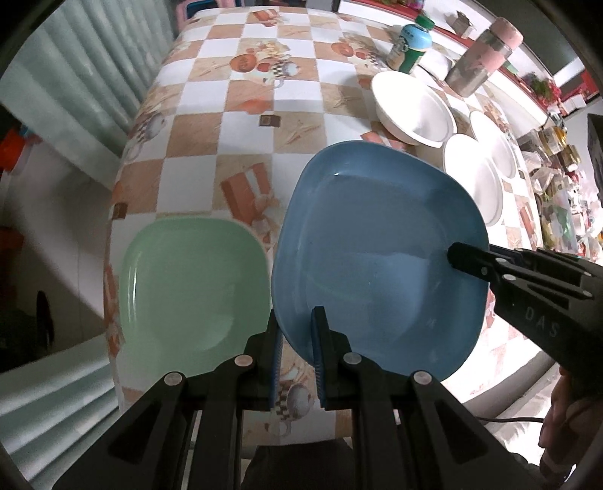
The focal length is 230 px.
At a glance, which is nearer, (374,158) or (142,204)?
(374,158)

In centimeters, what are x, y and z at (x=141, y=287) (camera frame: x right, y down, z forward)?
(-15.7, 3.1, 19.6)

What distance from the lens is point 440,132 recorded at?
23.7 centimetres

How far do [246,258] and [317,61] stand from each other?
31.8 centimetres

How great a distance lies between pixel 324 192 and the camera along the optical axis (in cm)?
14.1

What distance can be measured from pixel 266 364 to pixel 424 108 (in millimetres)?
370

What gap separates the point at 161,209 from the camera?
211mm

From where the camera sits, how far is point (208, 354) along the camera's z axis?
196 millimetres

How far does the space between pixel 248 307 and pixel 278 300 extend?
0.345ft

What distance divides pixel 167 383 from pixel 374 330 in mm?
120

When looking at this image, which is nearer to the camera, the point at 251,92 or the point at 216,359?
the point at 216,359

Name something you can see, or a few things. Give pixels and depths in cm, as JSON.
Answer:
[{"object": "mint-green plate", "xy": [192, 283], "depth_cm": 20.2}, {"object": "orange-and-white checkered tablecloth", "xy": [234, 112], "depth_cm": 23.6}]

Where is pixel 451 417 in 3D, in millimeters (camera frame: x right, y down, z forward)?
(48, 49, 46)

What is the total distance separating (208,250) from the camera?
8.10 inches

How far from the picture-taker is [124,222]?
0.663 ft

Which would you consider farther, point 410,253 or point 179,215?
point 179,215

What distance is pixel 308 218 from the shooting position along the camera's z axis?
13.6cm

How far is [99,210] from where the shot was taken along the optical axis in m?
0.72
